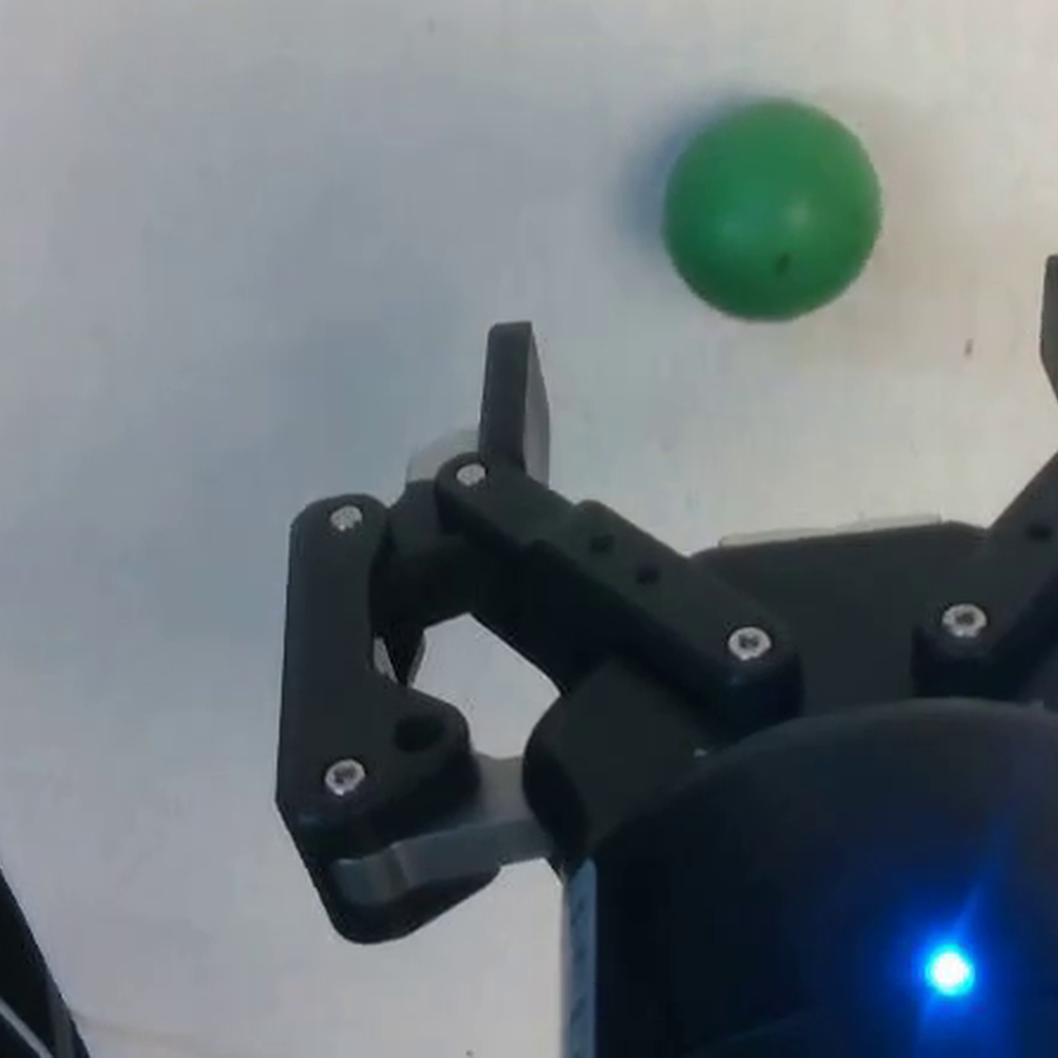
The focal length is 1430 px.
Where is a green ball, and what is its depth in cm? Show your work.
Pixel: (772, 207)
Endpoints: (692, 289), (851, 130)
Size in the image = √((851 - 692)² + (289 - 130)²) = 225 px
Physical size ≈ 4.4 cm
Depth = focal length · physical size / size in the image = 1430 · 4.4 / 225 = 28.0 cm
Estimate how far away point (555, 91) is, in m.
0.30
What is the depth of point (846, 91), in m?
0.30
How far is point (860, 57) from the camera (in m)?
0.30
